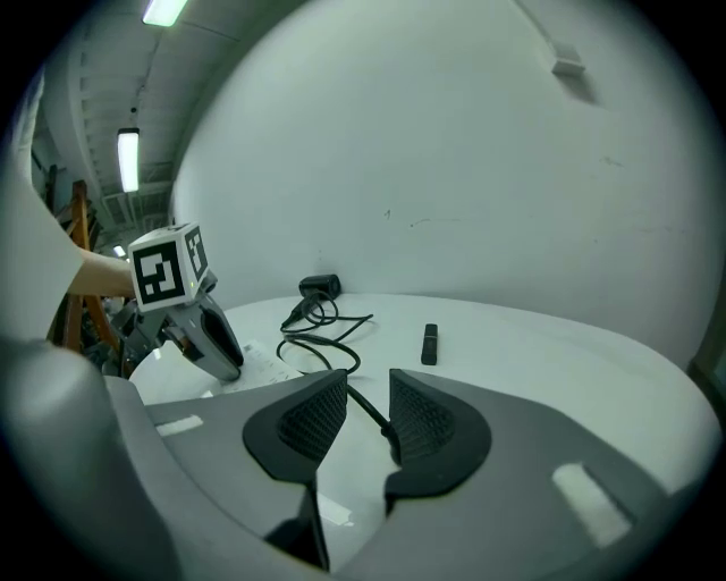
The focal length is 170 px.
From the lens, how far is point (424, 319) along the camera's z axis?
30.7 cm

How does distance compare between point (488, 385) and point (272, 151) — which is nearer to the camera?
point (488, 385)

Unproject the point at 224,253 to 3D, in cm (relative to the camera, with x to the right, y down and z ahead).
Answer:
(-89.0, -21.0, 88.4)

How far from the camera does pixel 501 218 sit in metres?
0.282

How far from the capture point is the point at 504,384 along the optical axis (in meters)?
0.141

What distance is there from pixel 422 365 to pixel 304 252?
1.635ft

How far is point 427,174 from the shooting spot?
1.055 feet

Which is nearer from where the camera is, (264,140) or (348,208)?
(348,208)

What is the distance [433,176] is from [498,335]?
0.333 metres

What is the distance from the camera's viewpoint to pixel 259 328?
379 mm

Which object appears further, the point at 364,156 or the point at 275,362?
the point at 364,156

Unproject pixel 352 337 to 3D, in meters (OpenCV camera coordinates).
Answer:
(-0.024, 0.088, 0.290)

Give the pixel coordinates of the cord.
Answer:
[365, 410]

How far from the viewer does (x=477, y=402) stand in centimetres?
5.6

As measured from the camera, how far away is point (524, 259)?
28.2 centimetres

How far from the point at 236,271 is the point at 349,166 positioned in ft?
2.883

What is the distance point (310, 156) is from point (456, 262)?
50.6 cm

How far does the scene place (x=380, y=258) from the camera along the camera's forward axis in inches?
17.20
